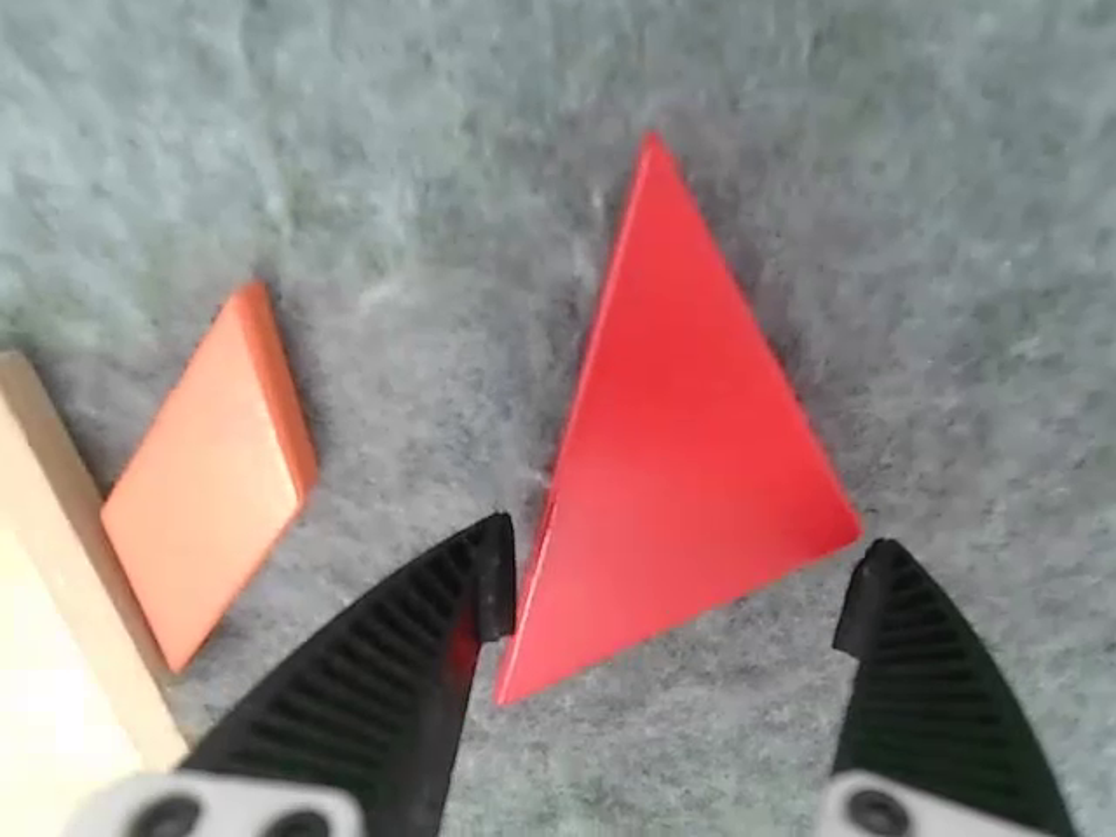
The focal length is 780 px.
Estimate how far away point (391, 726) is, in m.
0.085
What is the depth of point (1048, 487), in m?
0.127
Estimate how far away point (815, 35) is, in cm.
10.3
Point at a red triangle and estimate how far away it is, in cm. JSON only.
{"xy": [694, 489], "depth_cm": 11.7}
